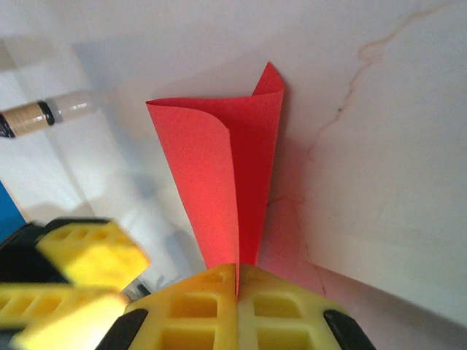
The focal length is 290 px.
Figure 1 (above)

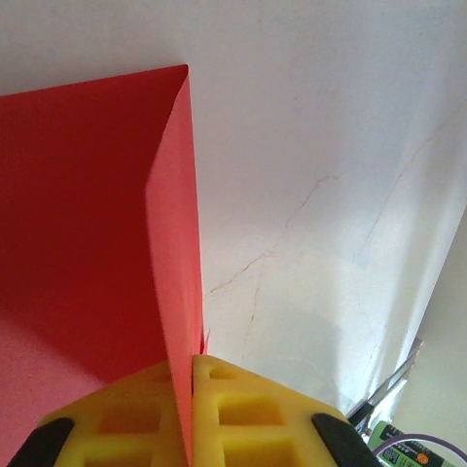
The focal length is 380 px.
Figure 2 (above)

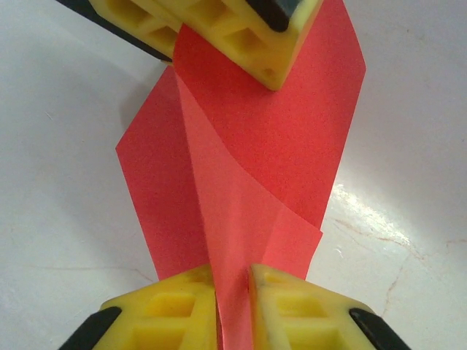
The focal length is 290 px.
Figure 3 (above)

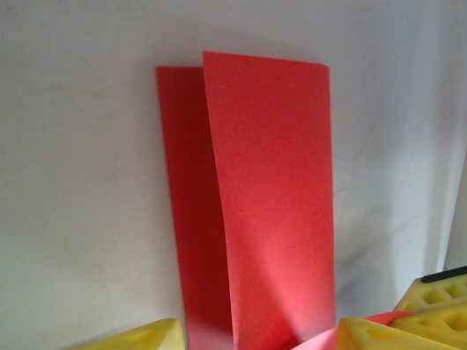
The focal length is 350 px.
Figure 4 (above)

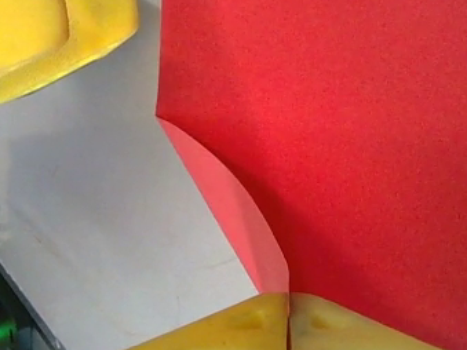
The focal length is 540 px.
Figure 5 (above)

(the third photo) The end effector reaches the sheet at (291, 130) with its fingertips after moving 2.5 cm right, 3.2 cm up and 5.5 cm forward.
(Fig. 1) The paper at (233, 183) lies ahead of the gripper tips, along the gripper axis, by 1.4 cm.
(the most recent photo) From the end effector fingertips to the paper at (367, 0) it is 7.2 cm.
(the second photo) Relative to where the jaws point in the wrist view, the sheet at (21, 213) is 3.6 cm up.
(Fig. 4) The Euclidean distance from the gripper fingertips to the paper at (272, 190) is 5.1 cm.
